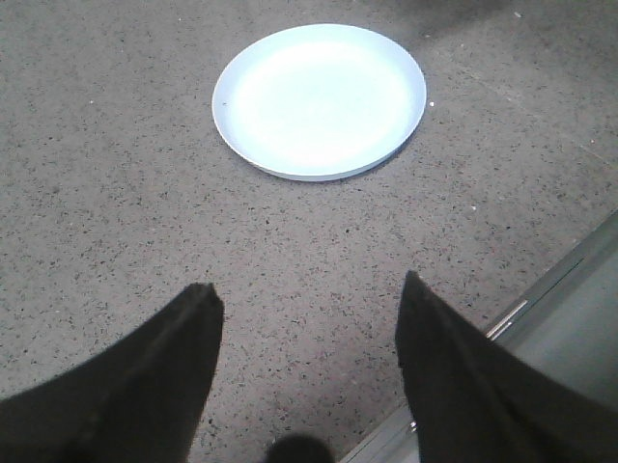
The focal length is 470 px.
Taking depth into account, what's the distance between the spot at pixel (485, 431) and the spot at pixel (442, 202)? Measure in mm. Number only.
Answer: 296
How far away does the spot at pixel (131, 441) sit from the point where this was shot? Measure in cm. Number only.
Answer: 7.5
